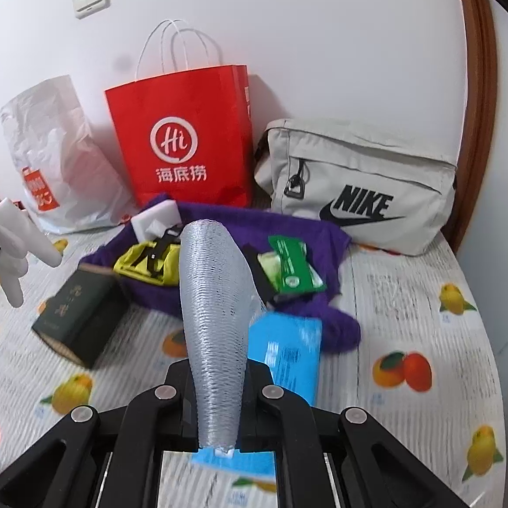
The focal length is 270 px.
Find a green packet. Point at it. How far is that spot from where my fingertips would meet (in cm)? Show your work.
Where the fingertips would meet: pixel (221, 344), depth ≈ 12.9 cm
Green packet: pixel (287, 268), depth ≈ 33.6 cm
Ahead = object depth − fingertip depth = 33.6 − 12.9 = 20.7 cm
Right of the fingertips ≈ 8.6 cm
Down from the fingertips ≈ -3.9 cm
Straight-line distance = √(ahead² + right² + down²) = √(20.7² + 8.6² + (-3.9)²) = 22.8 cm
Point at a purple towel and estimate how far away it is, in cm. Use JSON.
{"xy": [250, 227], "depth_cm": 44.7}
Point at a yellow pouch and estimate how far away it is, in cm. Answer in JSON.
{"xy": [131, 264], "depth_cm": 39.5}
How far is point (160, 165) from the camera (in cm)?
45.3
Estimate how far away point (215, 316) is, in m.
0.089
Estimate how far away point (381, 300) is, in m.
0.319
